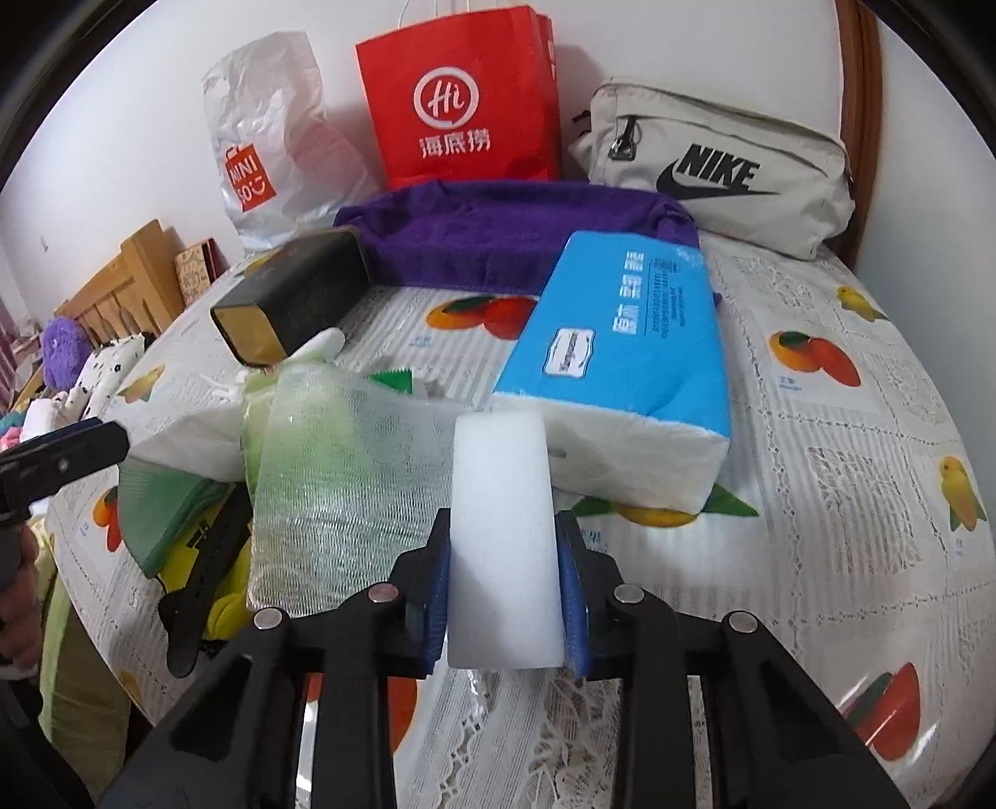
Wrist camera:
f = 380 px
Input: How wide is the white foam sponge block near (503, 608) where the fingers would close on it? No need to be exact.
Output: It's about 3cm across.
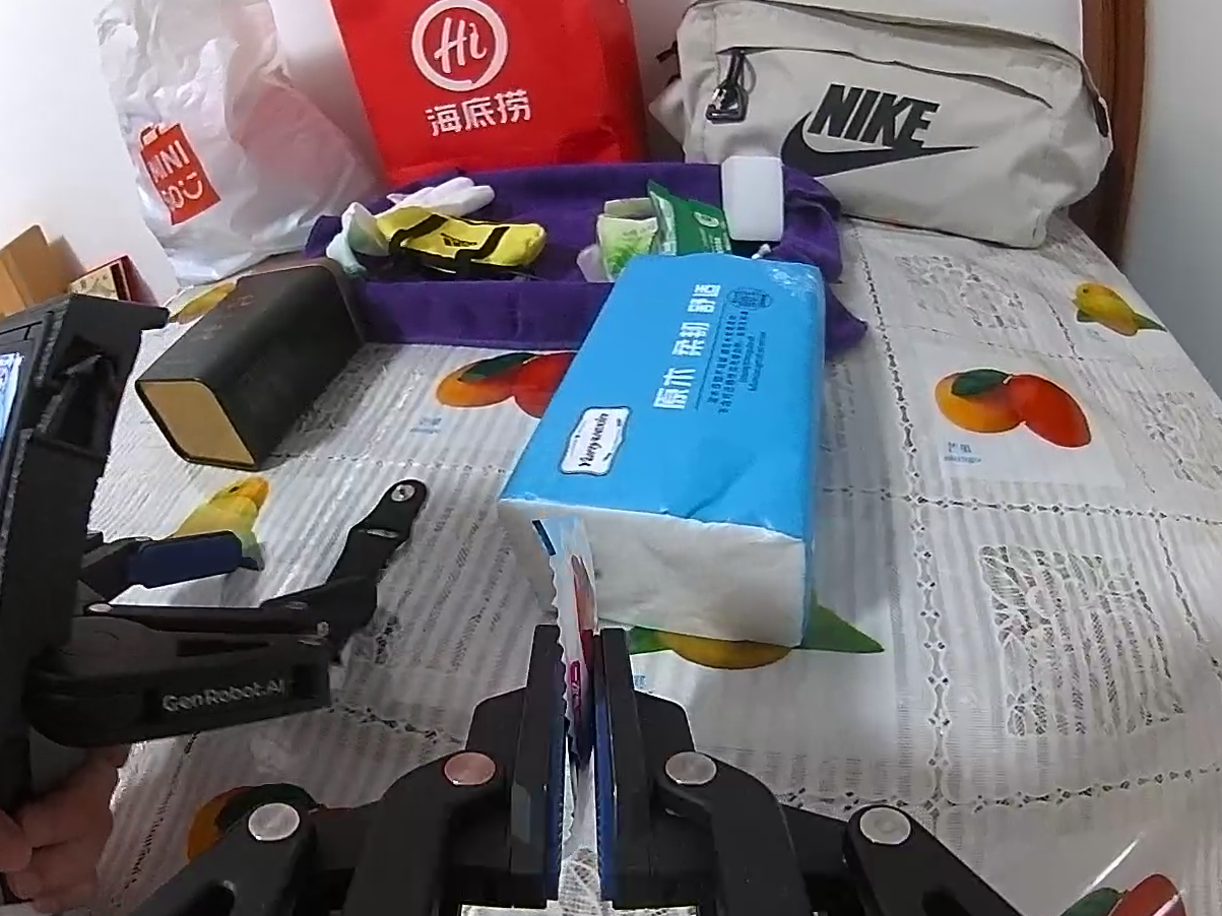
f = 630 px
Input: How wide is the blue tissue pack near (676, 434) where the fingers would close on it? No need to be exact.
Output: It's about 9cm across.
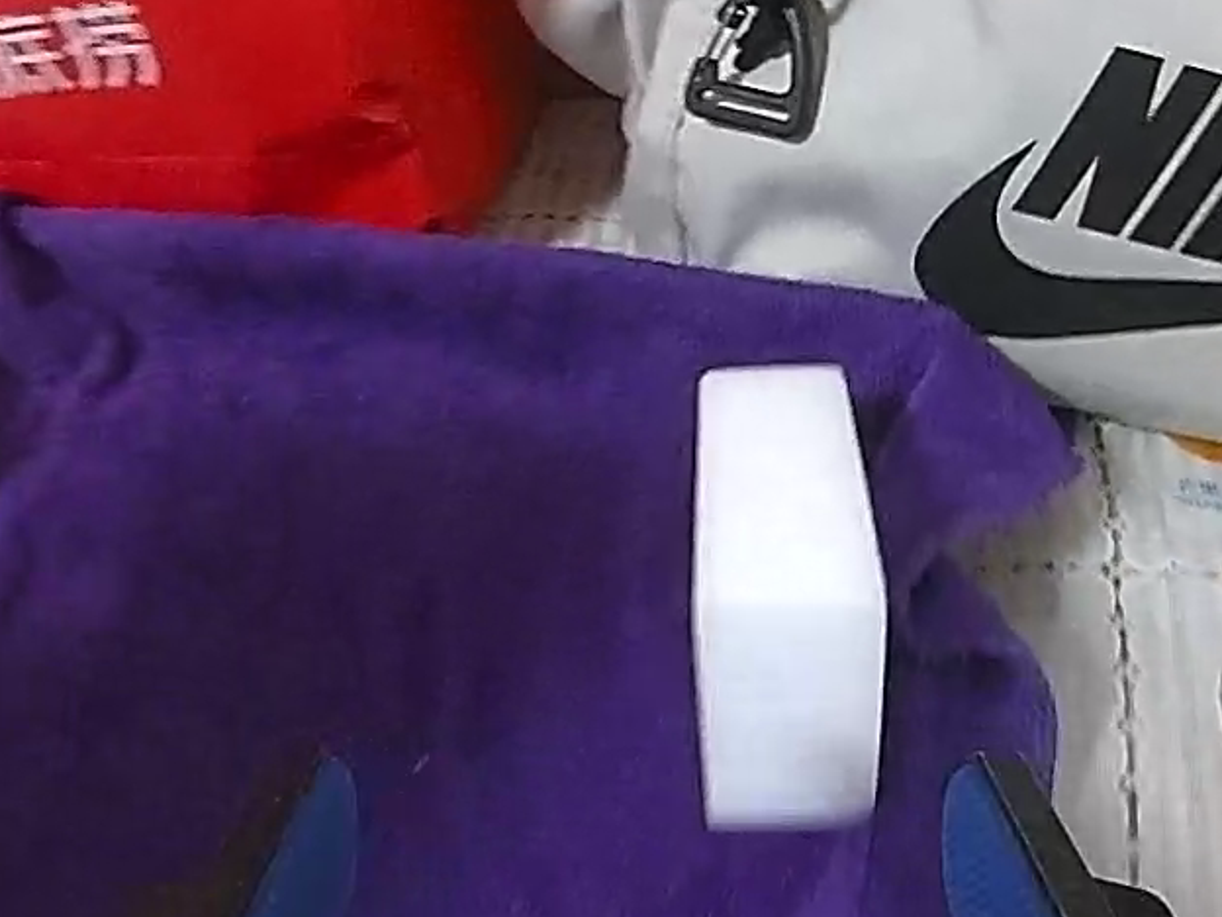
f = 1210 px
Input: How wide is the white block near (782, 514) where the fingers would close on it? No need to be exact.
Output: It's about 3cm across.
